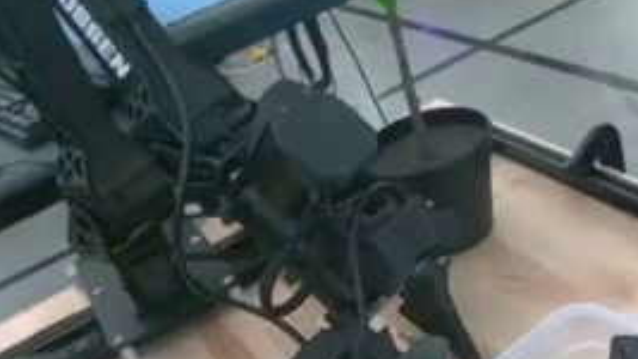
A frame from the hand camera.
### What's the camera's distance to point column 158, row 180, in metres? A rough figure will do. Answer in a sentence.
The distance from the camera to point column 158, row 180 is 0.68 metres.

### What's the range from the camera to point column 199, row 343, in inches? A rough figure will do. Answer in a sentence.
The z-distance from the camera to point column 199, row 343 is 28 inches.

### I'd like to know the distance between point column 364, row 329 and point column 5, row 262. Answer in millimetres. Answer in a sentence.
Point column 364, row 329 and point column 5, row 262 sit about 2959 millimetres from each other.

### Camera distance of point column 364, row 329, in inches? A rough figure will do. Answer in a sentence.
In camera coordinates, point column 364, row 329 has a depth of 21 inches.

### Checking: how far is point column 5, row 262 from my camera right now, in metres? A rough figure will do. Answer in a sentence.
The range from the camera to point column 5, row 262 is 3.22 metres.

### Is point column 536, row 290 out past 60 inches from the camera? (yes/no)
no

